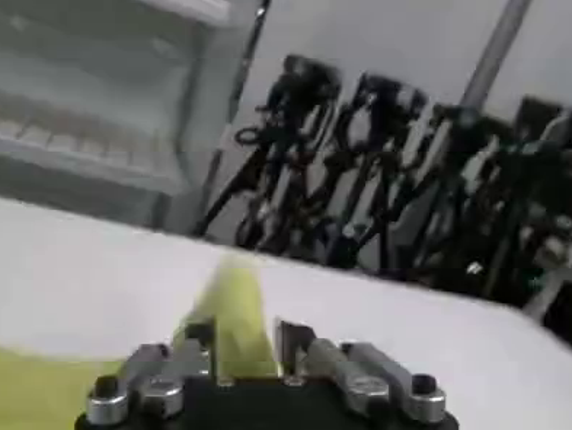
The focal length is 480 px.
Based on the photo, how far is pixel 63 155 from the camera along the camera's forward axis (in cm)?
91.8

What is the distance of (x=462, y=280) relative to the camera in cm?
137.3

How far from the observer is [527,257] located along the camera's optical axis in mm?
1475

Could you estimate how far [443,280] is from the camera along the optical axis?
4.663 feet

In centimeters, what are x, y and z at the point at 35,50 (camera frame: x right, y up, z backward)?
(-63.9, 42.1, -114.9)

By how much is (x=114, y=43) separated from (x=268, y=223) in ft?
2.038

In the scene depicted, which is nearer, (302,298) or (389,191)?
(302,298)

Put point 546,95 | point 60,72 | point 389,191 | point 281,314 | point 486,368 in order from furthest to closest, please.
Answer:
point 546,95
point 389,191
point 60,72
point 486,368
point 281,314

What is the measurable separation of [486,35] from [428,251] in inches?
35.83

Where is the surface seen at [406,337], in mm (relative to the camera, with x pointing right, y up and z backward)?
(133, -138, -563)

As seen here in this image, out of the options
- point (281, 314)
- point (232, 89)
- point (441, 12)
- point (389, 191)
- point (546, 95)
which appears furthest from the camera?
point (546, 95)

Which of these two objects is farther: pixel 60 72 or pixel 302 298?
pixel 60 72

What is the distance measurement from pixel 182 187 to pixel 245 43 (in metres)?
0.324

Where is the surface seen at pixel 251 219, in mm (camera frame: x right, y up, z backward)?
(-91, -11, -1194)

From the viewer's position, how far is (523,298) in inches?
61.03

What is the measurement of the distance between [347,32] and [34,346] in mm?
1537

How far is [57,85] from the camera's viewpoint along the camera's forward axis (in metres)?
1.196

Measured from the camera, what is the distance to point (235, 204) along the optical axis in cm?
146.9

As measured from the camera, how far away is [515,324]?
74.1cm

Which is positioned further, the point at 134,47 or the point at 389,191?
the point at 389,191

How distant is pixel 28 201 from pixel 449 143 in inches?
47.26

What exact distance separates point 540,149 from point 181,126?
1.059m

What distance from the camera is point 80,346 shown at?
0.337 meters
